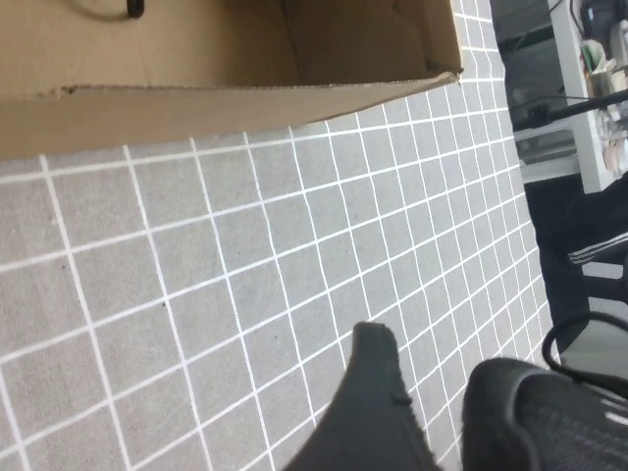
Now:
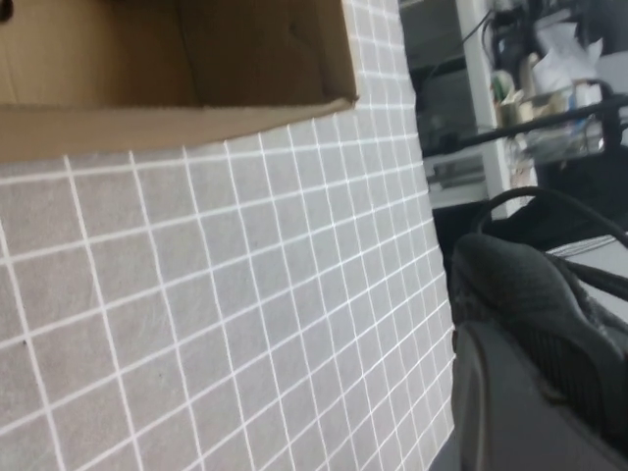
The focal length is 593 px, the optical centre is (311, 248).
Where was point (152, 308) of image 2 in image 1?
[267, 276]
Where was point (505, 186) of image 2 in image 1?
[598, 159]
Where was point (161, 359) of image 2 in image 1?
[276, 323]
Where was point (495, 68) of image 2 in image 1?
[584, 37]
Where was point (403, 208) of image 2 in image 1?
[495, 182]
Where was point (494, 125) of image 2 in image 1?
[584, 96]
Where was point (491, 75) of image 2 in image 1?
[580, 44]
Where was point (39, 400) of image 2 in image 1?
[177, 356]
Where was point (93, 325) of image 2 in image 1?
[219, 290]
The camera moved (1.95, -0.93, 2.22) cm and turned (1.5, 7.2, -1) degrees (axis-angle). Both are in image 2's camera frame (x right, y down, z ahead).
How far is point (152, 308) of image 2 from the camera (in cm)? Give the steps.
Match in image 1: (267, 276)
Lens distortion: small
With the camera's turn undone = (267, 276) rotated by (-1.5, -7.2, 1) degrees = (190, 291)
Shift in x = 190 - 152 = 38 px
Pixels from centre = 190 - 311 = -121 px
Depth = (focal length × move right - pixels from centre × move ahead) / shift = (593 × 1.95 - (-121) × 2.22) / 38 = (1156.35 - (-268.62)) / 38 = 1424.97 / 38 = 37.5 cm
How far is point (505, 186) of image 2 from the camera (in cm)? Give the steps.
Match in image 1: (598, 159)
Lens distortion: small
With the camera's turn undone = (598, 159) rotated by (-1.5, -7.2, 1) degrees = (511, 183)
Shift in x = 511 - 505 = 6 px, too small to triangulate
Depth ≈ 132.8 cm
